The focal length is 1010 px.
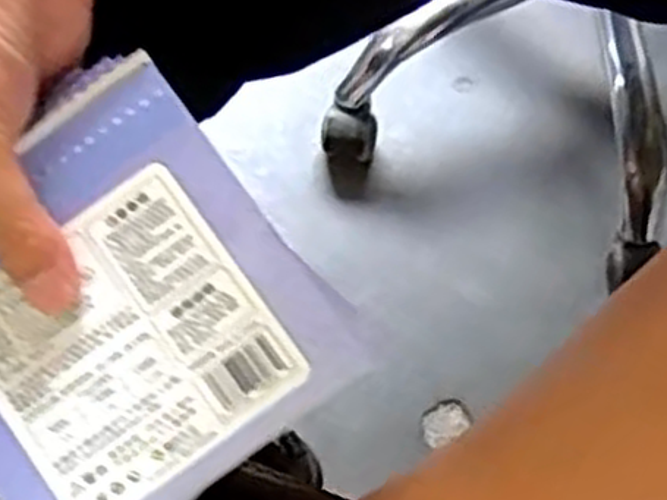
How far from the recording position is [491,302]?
930mm

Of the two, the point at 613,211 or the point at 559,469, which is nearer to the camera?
the point at 559,469

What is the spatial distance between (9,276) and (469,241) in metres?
0.650

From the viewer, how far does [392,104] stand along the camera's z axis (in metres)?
1.019

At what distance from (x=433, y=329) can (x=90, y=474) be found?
2.029ft

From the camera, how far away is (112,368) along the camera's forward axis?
34.2 centimetres

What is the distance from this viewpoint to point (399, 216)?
0.976 m

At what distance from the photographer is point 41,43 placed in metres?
0.356

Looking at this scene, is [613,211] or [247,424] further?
[613,211]

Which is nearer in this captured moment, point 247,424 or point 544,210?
point 247,424

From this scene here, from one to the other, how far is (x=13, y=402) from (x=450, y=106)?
29.27 inches

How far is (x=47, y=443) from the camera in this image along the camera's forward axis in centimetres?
33.6

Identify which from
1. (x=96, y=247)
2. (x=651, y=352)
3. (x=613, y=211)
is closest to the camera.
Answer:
(x=651, y=352)

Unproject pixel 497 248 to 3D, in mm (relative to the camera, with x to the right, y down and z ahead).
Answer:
(153, -1, 949)

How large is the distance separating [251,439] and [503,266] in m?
0.632

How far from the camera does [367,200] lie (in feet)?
3.283

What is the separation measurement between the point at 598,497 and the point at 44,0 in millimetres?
250

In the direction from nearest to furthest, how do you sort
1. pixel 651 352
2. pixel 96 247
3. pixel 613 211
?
pixel 651 352
pixel 96 247
pixel 613 211

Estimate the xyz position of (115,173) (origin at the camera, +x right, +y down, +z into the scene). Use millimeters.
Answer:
(-76, -26, 358)

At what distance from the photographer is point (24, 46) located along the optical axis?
1.133ft

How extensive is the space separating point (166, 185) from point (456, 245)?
62.3cm

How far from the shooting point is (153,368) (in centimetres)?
34.2

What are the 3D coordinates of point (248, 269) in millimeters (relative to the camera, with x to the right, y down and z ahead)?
(-29, 7, 351)
